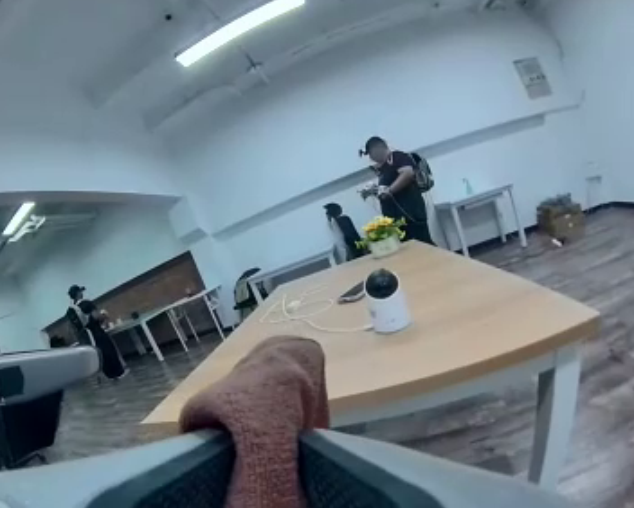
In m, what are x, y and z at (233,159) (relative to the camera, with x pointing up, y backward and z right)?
(1.293, -3.490, -1.087)

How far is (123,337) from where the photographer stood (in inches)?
164.35

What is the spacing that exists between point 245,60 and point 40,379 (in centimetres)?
374.5

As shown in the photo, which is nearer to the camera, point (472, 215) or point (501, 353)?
point (501, 353)

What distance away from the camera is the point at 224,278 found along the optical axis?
3704 mm

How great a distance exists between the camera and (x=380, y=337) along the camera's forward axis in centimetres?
48.3

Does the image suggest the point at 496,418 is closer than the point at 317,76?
Yes

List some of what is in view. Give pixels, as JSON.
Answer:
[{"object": "brown cloth", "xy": [267, 462]}]

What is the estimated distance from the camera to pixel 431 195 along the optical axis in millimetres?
3362

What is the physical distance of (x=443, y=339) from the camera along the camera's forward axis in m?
0.400

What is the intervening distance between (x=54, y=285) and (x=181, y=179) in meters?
3.893

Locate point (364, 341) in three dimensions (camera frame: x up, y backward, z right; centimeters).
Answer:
(-16.0, -49.0, 9.2)

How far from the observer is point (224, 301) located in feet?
12.313

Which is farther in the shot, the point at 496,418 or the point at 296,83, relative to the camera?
the point at 296,83

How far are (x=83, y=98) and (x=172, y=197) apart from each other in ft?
5.170

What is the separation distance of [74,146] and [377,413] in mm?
3098

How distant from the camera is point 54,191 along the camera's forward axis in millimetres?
1643

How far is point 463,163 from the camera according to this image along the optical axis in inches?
127.85
